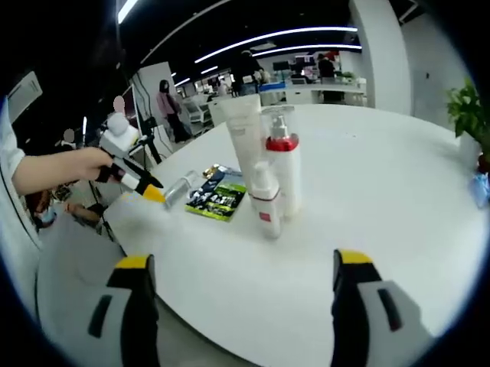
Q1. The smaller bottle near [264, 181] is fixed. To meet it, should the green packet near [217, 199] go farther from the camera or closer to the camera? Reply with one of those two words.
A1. Closer.

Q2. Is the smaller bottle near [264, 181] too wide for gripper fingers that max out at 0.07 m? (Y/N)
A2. N.

